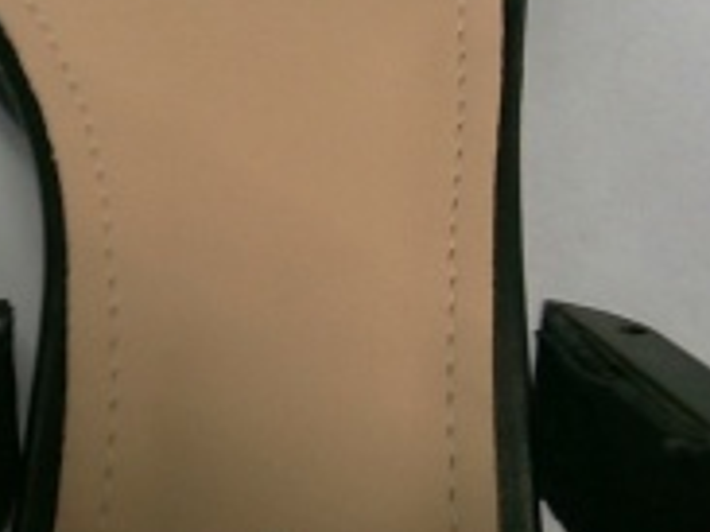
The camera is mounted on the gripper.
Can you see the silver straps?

no

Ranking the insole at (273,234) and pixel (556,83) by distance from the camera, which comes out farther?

Pixel (556,83) is further away.

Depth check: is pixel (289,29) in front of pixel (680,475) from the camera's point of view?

no

